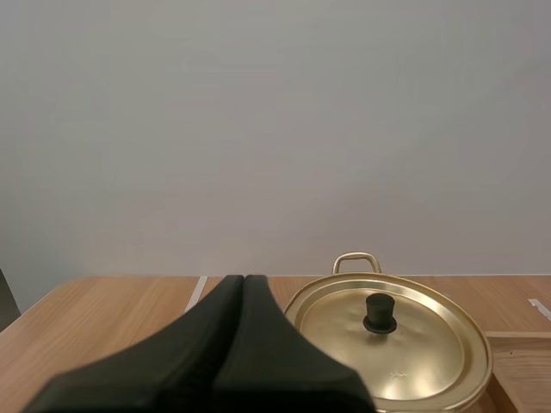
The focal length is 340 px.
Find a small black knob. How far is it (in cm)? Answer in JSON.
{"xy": [380, 322], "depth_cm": 27.6}
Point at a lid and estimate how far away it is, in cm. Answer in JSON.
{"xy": [419, 354], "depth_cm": 25.6}
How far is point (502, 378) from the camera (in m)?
0.29
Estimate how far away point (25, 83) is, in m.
0.42
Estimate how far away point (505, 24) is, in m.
0.37
